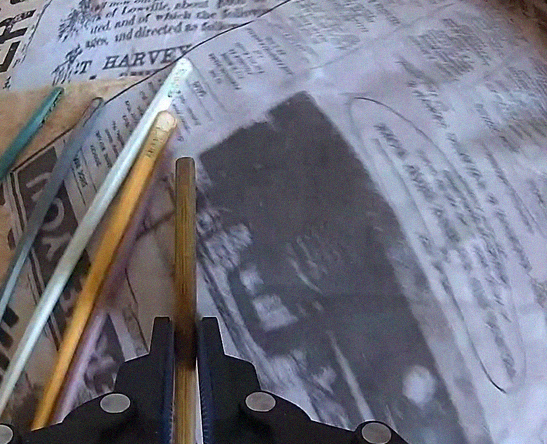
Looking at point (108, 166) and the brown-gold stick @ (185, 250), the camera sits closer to the brown-gold stick @ (185, 250).
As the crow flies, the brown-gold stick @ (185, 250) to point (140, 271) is two centimetres.
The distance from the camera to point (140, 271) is thirteen centimetres.
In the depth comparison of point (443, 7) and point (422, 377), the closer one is point (422, 377).
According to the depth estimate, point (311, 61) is sixteen centimetres from the camera.
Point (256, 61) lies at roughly sixteen centimetres from the camera.
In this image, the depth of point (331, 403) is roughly twelve centimetres.
